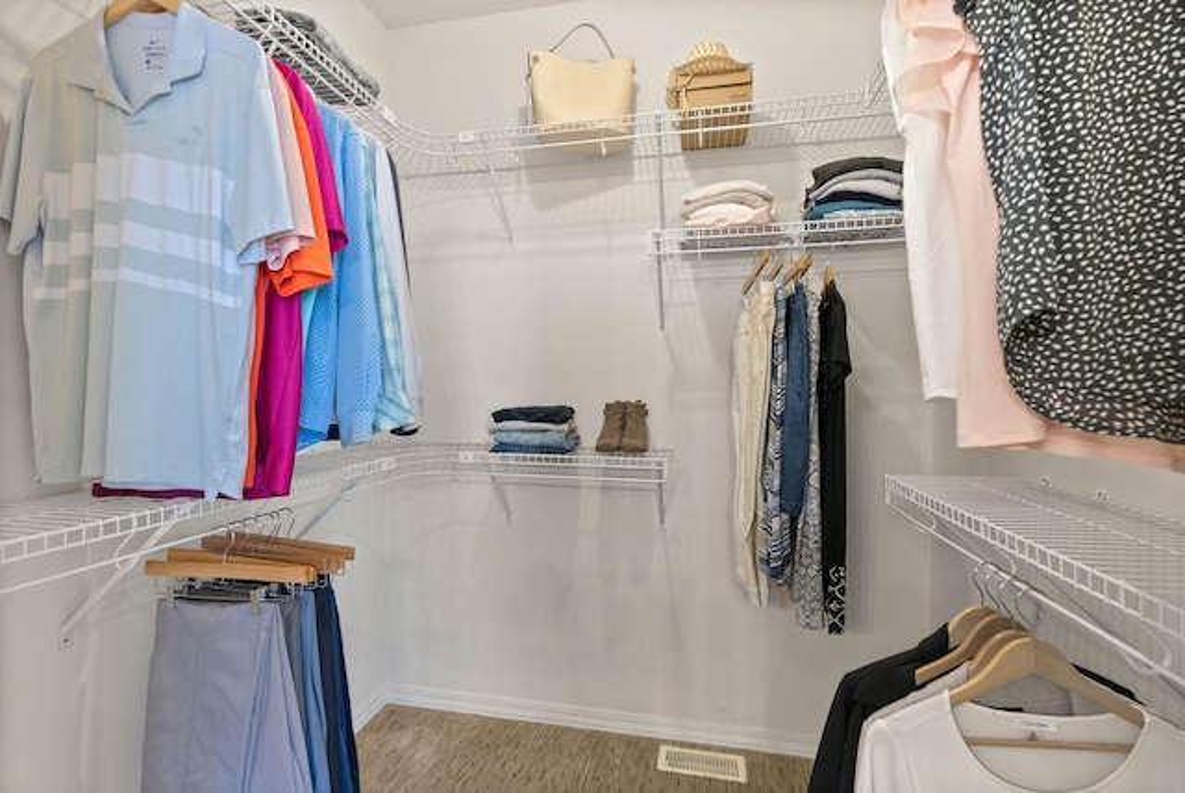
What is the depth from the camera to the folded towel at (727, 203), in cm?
185.4
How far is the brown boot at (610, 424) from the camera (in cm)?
208.4
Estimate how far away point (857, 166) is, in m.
1.74
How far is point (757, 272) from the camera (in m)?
1.86
